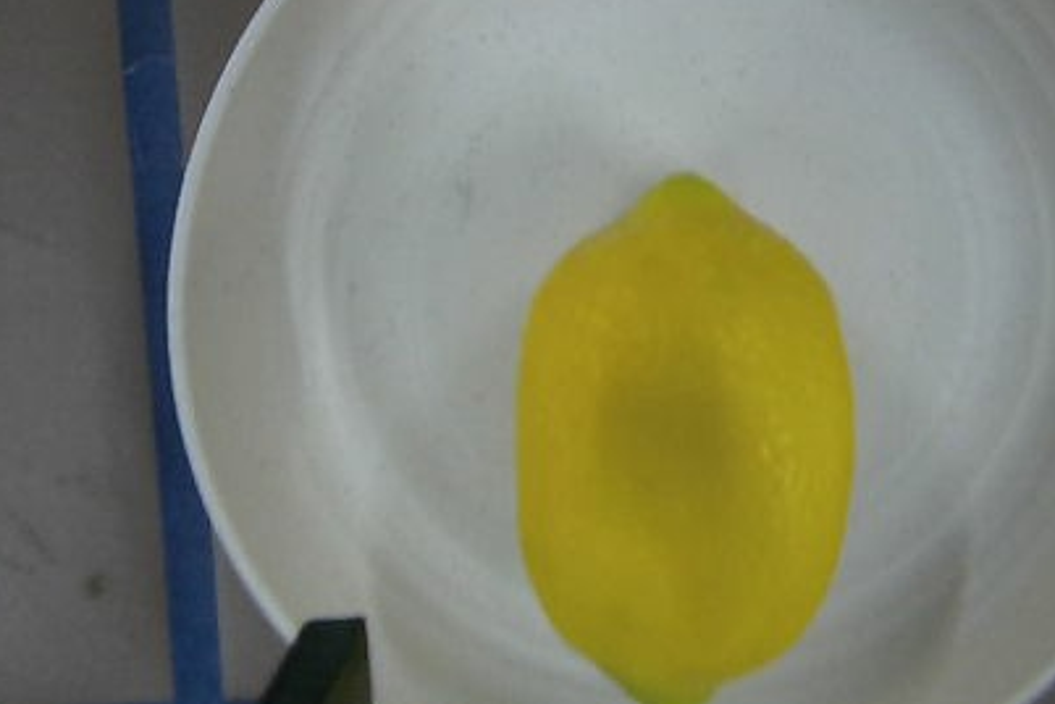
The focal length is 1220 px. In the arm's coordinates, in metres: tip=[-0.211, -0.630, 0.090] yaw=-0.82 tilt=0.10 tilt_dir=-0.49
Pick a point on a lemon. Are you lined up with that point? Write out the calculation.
Lemon: at (686, 450)
Spot straight below the gripper: (700, 554)
Gap right in the image ~ -0.002 m
Gap up in the image ~ 0.017 m
Image right, in the arm's axes = (cos(yaw), sin(yaw)) = (cos(-0.82), sin(-0.82)) = (0.682, -0.731)
Image up, in the arm's axes = (-sin(yaw), cos(yaw)) = (0.731, 0.682)
Move = gap right * image right + gap up * image up = -0.002 * (0.682, -0.731) + 0.017 * (0.731, 0.682) = (0.011, 0.013) m
Goal = tip + move = (-0.211, -0.630) + (0.011, 0.013) = (-0.200, -0.617) m
Length of the move = sqrt(0.011**2 + 0.013**2) = 0.017 m
Lined up (within 0.02 m)? 0.017 < 0.02, so yes
